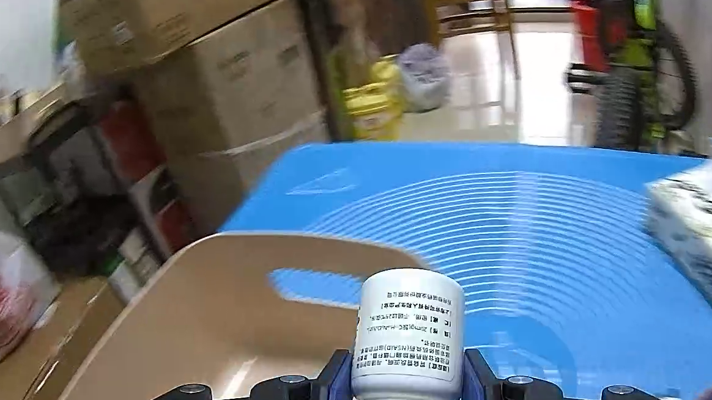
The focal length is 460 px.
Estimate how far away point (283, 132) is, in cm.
108.7
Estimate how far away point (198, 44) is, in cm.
76.9
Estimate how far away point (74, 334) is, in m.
0.780
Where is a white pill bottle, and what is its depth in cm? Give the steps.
Pixel: (408, 358)
Edges: (353, 360), (461, 366)
Size in the image = sqrt((461 - 353)^2 + (366 - 360)^2) = 108 px
Actual size: about 3.0 cm
Distance = focal length * actual size / size in the image = 460 * 3.0 / 108 = 12.8 cm
